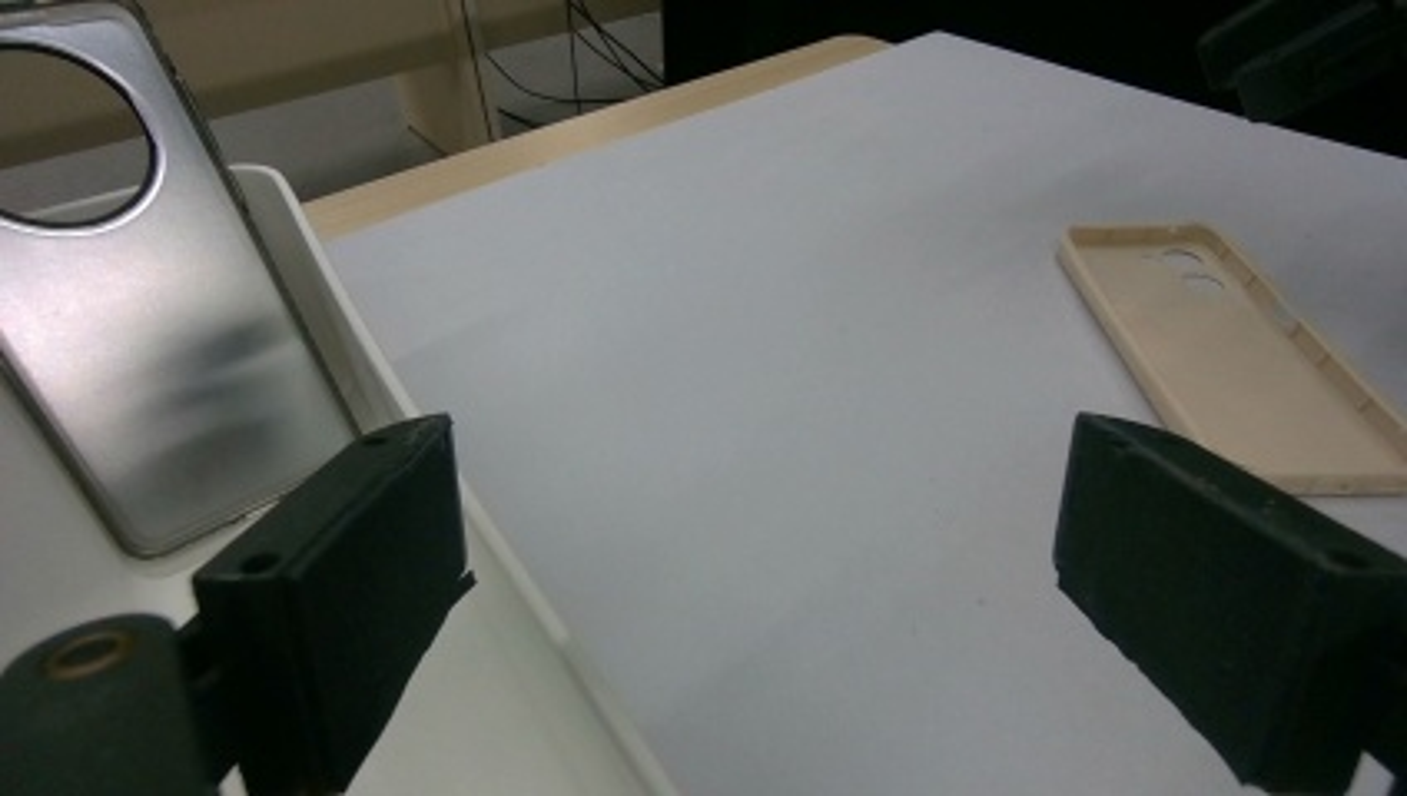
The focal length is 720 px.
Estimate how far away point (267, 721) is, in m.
0.063
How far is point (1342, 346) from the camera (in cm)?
31.6
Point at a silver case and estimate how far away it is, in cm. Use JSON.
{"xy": [150, 333], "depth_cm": 22.5}
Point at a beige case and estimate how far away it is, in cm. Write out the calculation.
Position in the image: (1239, 356)
Opposite edges: (1088, 225), (1358, 495)
Size in pixels = √((1358 - 1088)² + (495 - 225)²) = 382 px
Actual size ≈ 17.2 cm
Distance = focal length × actual size / size in pixels = 720 × 17.2 / 382 = 32.4 cm
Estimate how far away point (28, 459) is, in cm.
21.8
